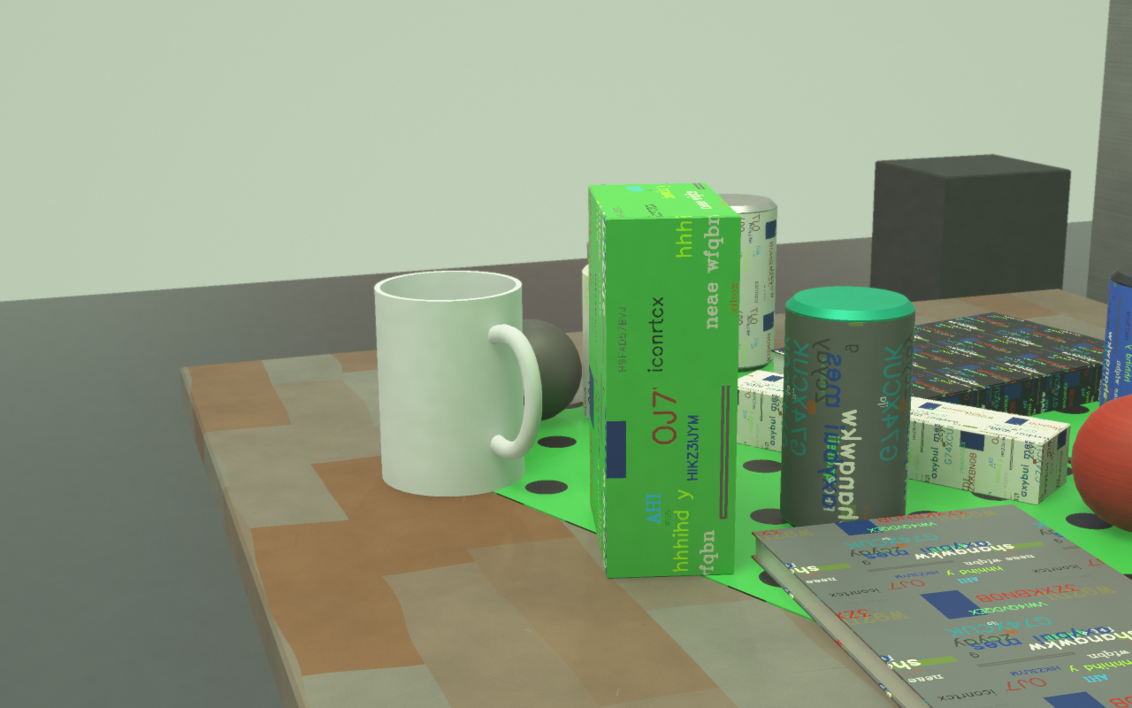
The real-world distance between the box at (x=663, y=378) and the can at (x=845, y=404) is approximately eleven centimetres.
From where the picture was taken, the mug at (x=455, y=382) is about eighty-four centimetres away.
Straight-line distance, point (x=119, y=578) to point (x=788, y=244): three hundred sixty-three centimetres.
From the viewpoint of this photo, point (x=788, y=244) is five hundred eighty-eight centimetres away.
In this image, the depth of the box at (x=663, y=378) is roughly seventy-two centimetres.
The can at (x=845, y=404) is at a depth of seventy-seven centimetres.
The nearer to the camera, of point (x=209, y=504) and point (x=41, y=613), is point (x=41, y=613).
